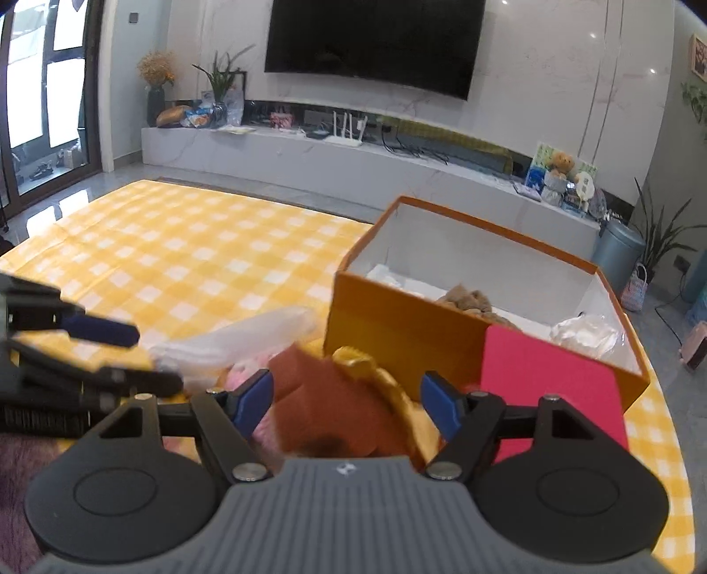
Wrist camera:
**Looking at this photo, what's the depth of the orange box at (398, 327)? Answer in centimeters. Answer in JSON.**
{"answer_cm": 25.7}

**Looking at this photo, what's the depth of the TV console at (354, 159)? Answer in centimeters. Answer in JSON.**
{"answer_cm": 166.1}

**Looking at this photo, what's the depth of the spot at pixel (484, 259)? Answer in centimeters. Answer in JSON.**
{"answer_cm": 41.0}

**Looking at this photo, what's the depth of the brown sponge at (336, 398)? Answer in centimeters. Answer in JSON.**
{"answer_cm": 19.5}

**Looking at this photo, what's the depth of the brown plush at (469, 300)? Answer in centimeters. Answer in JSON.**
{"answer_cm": 34.6}

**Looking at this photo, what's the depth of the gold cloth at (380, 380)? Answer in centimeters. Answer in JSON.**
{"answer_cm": 24.3}

